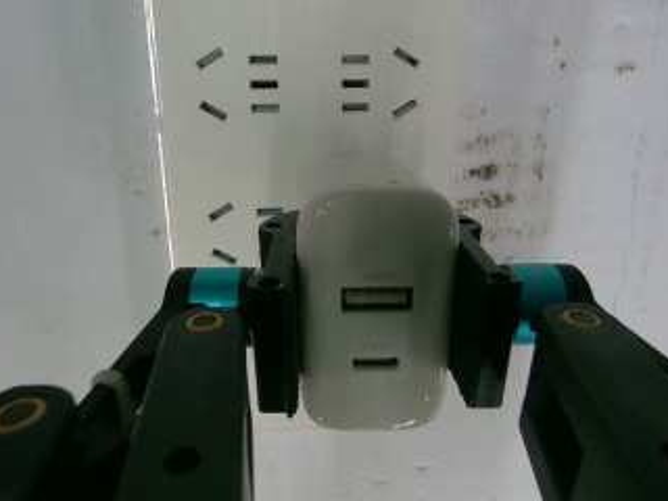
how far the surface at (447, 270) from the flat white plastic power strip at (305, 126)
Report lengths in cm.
Close to 6.2 centimeters.

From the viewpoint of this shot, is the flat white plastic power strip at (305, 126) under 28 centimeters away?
yep

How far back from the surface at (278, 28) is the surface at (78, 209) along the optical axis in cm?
Around 3.4 centimeters deeper.

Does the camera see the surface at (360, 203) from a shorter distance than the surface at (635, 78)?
yep

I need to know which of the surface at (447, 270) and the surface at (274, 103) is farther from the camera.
The surface at (274, 103) sits farther back.

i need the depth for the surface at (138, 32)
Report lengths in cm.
Close to 14.1 centimeters.

